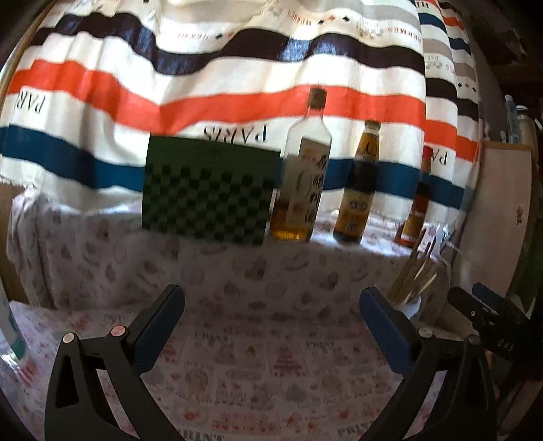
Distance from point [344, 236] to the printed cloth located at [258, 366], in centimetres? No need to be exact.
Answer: 27
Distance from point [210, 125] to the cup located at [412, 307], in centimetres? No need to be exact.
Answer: 46
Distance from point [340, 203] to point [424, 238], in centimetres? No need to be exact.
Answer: 31
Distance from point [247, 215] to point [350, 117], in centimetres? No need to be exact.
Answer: 27
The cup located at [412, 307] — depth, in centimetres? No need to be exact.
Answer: 25
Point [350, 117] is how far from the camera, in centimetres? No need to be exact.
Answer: 33
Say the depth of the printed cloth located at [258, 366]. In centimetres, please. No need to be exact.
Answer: 24
